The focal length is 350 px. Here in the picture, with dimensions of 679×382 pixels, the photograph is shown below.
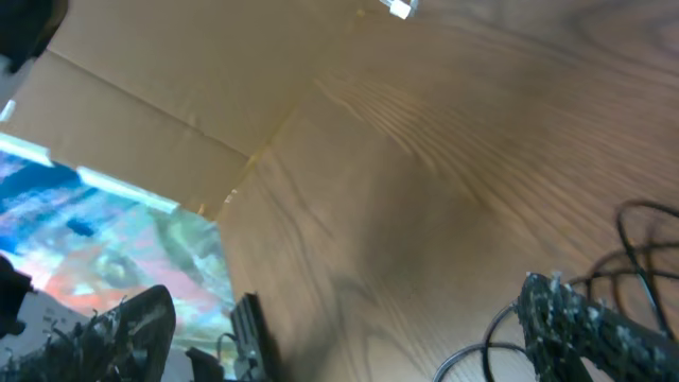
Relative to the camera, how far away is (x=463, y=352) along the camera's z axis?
0.35m

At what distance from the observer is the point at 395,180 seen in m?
0.52

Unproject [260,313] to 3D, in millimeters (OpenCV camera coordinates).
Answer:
(-138, 225, 624)

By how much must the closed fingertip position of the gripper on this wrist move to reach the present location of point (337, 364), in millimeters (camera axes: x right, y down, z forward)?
(2, 199, 363)

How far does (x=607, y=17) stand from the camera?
385 millimetres

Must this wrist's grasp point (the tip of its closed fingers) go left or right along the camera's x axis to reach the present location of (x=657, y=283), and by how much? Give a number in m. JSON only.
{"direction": "right", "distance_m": 0.254}

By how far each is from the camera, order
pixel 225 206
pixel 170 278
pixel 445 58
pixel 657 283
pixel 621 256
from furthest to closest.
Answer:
1. pixel 170 278
2. pixel 225 206
3. pixel 445 58
4. pixel 621 256
5. pixel 657 283

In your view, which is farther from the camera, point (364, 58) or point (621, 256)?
point (364, 58)

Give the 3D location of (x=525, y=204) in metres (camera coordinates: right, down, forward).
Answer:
(0.203, 0.016, 0.367)

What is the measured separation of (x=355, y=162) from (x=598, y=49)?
0.36 meters

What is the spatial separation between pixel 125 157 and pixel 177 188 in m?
0.14

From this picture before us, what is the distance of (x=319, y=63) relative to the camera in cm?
85.1

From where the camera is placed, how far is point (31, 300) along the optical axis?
31.0cm

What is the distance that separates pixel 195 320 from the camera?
111.4cm

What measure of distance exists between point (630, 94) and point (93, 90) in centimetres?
87.5

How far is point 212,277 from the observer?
105.8cm

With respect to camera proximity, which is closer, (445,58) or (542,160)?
(542,160)

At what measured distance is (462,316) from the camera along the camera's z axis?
36.7cm

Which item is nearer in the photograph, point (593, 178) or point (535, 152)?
point (593, 178)

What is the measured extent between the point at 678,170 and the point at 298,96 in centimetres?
73.4

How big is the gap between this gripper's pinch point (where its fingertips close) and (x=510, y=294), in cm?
31.1

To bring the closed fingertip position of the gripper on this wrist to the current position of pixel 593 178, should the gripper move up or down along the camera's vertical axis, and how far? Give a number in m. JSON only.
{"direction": "up", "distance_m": 0.045}

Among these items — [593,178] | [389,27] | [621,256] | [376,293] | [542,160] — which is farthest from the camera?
[389,27]

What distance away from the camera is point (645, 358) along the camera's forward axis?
0.197 feet

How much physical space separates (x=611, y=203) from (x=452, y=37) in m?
0.36

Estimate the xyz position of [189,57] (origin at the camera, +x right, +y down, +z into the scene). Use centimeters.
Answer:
(-31.7, -28.4, 73.8)

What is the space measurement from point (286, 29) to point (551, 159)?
0.64 m
